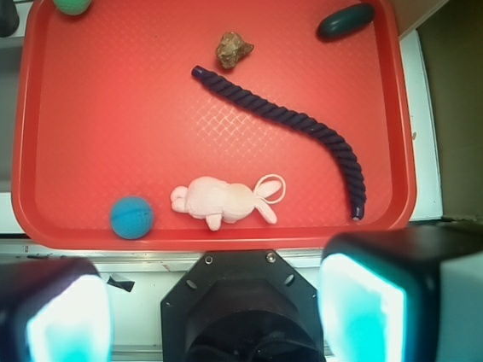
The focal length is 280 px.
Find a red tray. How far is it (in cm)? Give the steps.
Pixel: (111, 105)
Edges: (17, 109), (407, 109)
Apparent size = 407 − 17 = 390 px
True size ≈ 39.9 cm
Depth = focal length × true size ÷ apparent size = 280 × 39.9 ÷ 390 = 28.6 cm
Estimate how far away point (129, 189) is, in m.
0.284
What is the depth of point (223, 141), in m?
0.288
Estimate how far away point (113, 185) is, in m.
0.284
